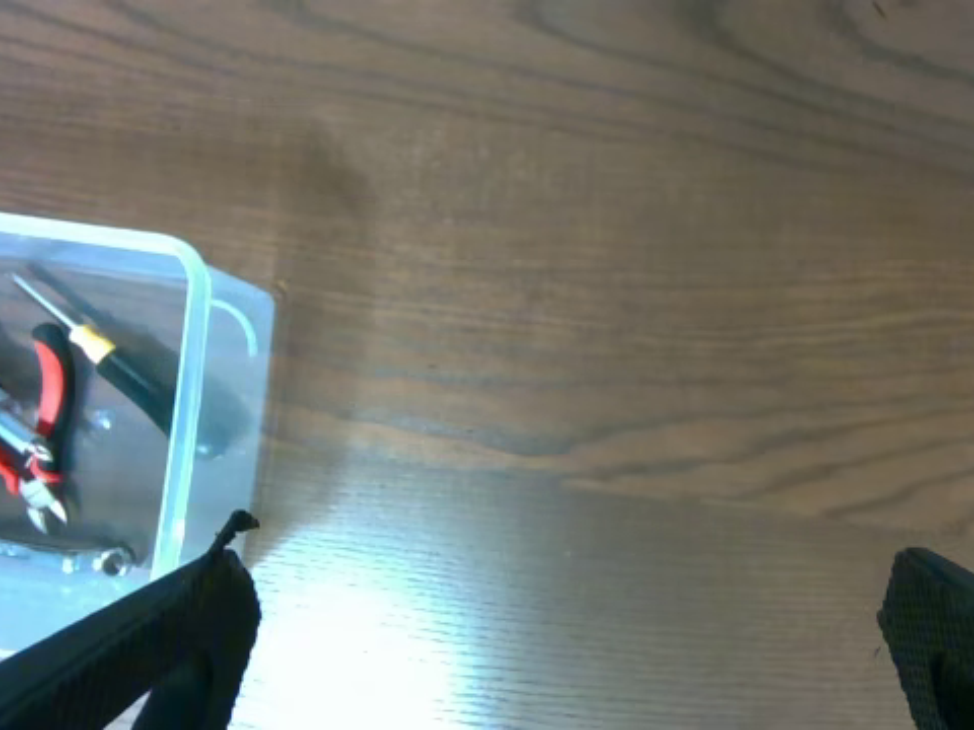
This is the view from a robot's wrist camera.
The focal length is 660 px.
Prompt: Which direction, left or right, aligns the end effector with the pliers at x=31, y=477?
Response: Left

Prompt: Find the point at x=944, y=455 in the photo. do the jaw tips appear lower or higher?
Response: Lower

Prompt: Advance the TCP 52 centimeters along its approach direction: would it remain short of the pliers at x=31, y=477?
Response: No

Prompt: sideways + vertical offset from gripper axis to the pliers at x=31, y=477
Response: 27.9 centimeters left, 12.4 centimeters down

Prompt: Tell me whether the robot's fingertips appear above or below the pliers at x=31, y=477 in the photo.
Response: Below

